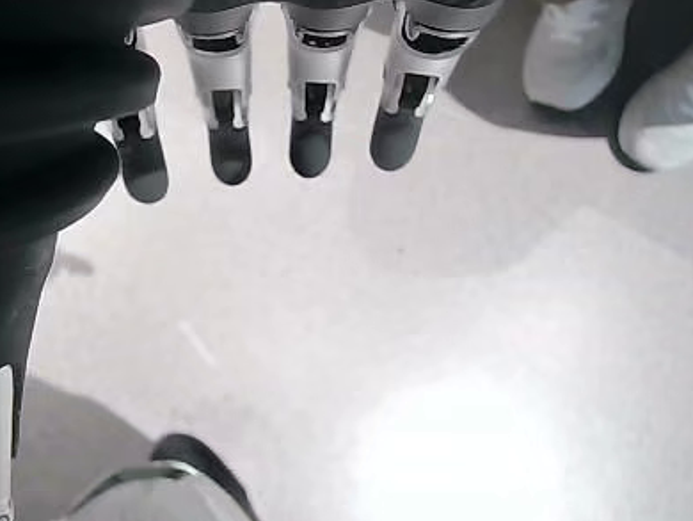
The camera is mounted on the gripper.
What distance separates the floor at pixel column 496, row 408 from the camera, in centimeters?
59.4 centimeters or so.
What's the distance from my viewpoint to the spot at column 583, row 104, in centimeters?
I'd estimate 65.6 centimeters.
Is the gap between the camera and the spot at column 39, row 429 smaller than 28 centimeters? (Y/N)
N.
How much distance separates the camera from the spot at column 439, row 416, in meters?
The spot at column 439, row 416 sits about 0.583 meters away.
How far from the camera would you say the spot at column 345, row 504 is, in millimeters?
I'd estimate 551 millimeters.
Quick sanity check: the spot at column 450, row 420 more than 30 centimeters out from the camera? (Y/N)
Y.
